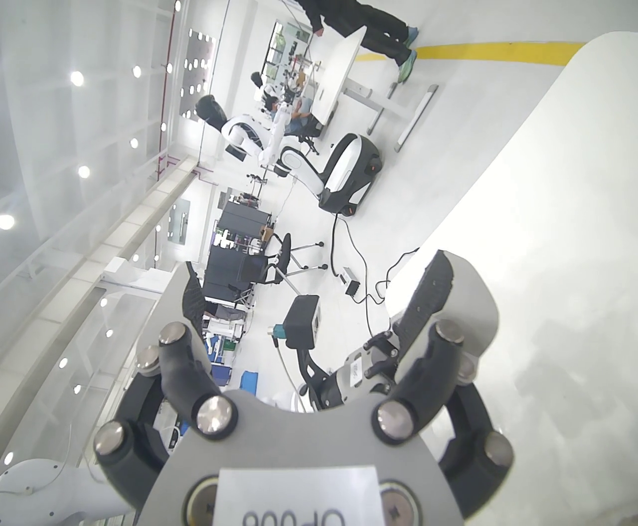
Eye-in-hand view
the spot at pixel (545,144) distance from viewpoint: 0.32 m
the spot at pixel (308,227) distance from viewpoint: 3.20 m
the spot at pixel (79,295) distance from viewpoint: 4.19 m
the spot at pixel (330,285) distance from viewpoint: 2.23 m
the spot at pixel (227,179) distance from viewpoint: 6.15 m
